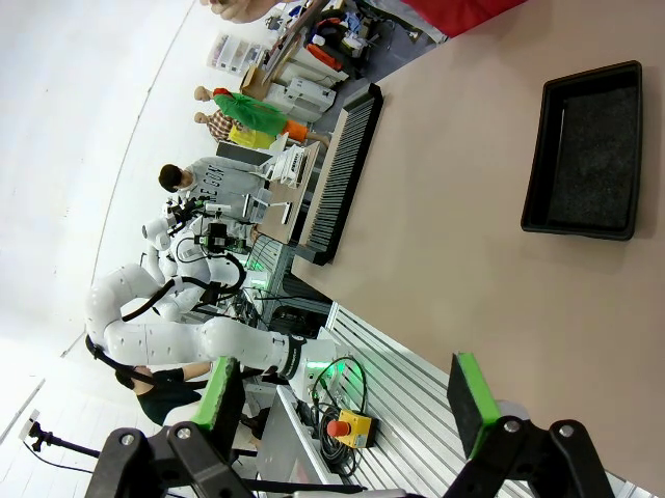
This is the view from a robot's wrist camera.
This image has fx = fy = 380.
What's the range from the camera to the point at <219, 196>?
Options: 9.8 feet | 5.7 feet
9.8 feet

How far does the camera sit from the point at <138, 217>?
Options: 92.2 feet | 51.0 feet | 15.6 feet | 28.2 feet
15.6 feet

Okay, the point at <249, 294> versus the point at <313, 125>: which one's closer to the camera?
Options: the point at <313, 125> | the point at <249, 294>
the point at <249, 294>

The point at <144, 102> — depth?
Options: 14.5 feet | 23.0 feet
14.5 feet

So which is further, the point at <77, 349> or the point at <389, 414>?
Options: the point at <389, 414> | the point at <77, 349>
the point at <77, 349>

